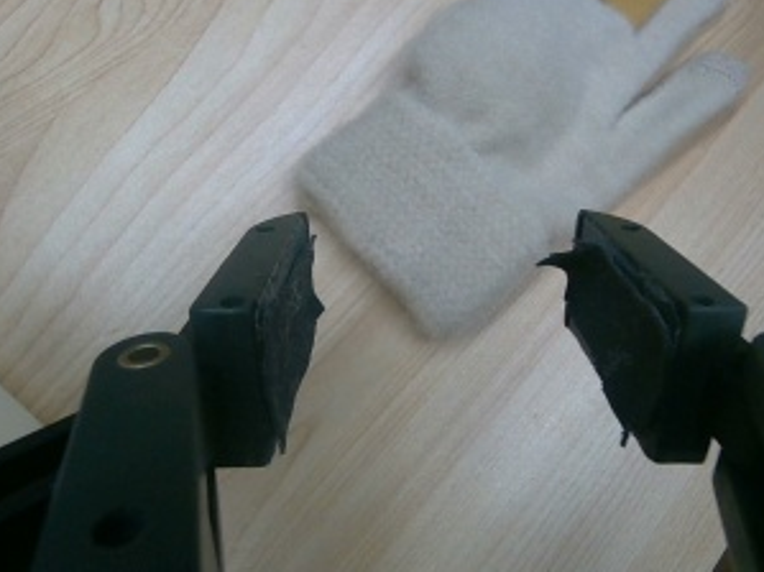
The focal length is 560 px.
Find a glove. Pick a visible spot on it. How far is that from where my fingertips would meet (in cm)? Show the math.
Where the fingertips would meet: at (456, 297), depth ≈ 11.2 cm
Glove: at (517, 128), depth ≈ 18.1 cm
Ahead = object depth - fingertip depth = 18.1 - 11.2 = 6.9 cm
Right of the fingertips ≈ 2.7 cm
Down from the fingertips ≈ -5.1 cm
Straight-line distance = √(ahead² + right² + down²) = √(6.9² + 2.7² + (-5.1)²) = 9.0 cm
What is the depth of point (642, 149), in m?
0.199
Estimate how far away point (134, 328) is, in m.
0.170
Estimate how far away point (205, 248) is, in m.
0.179
